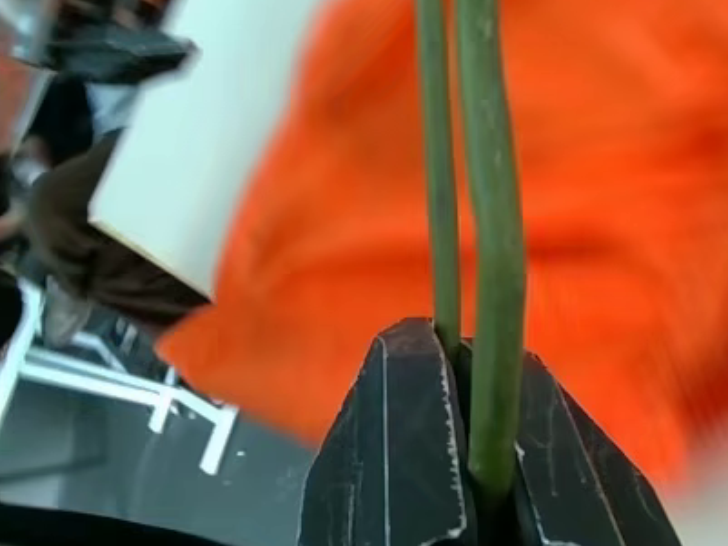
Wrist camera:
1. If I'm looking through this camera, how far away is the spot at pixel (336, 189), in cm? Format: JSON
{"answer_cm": 34.9}
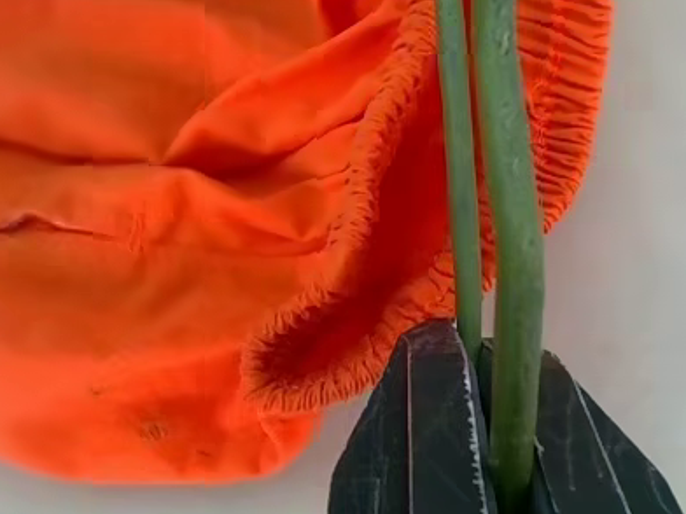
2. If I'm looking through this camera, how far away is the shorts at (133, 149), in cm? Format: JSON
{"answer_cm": 16.4}
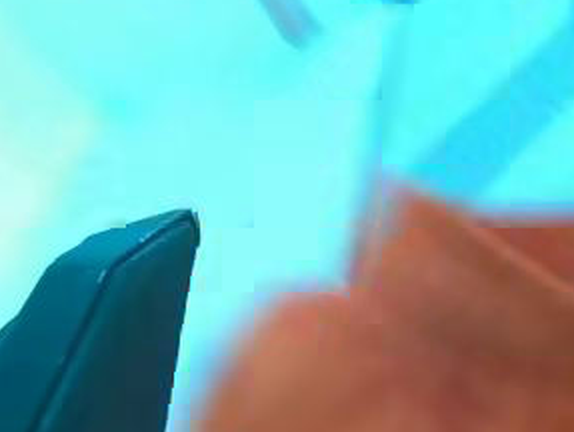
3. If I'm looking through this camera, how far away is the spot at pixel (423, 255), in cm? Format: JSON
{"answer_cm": 36.1}
